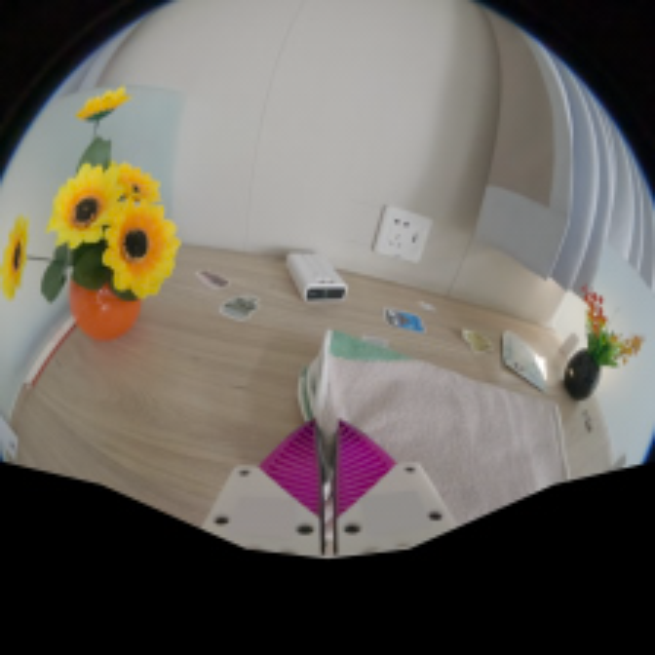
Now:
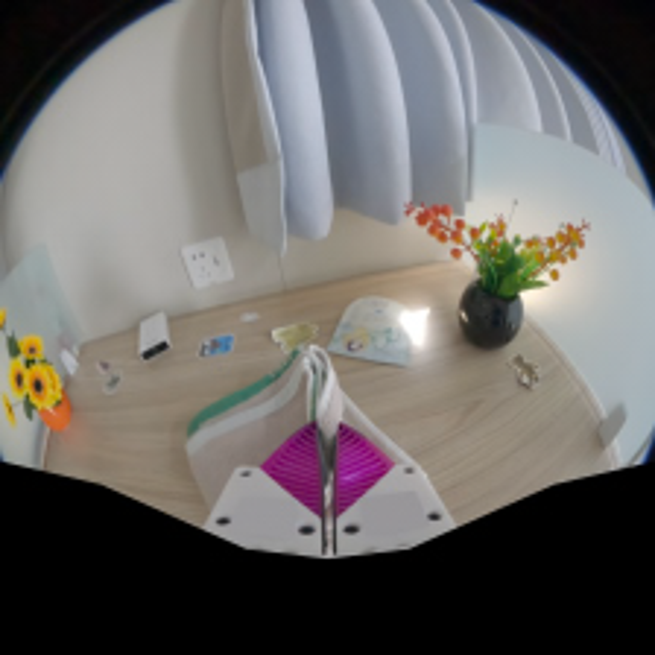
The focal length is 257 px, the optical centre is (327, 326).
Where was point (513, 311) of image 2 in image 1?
[596, 377]
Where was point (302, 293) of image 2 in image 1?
[463, 306]
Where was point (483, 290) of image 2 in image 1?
[589, 357]
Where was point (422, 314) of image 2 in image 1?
[542, 361]
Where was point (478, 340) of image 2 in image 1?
[572, 390]
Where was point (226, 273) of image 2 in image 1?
[414, 254]
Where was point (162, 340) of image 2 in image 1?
[340, 287]
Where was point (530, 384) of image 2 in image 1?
[589, 429]
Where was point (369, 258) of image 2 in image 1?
[509, 301]
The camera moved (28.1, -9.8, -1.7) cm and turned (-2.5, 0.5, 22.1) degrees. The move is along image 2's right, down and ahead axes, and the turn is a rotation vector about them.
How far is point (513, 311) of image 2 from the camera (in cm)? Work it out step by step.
Same point in image 1: (596, 377)
Lens distortion: too large to triangulate
Depth by eye ≈ 27.9 cm
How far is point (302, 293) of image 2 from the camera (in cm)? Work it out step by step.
Same point in image 1: (463, 306)
Lens distortion: too large to triangulate
Depth by eye ≈ 48.5 cm
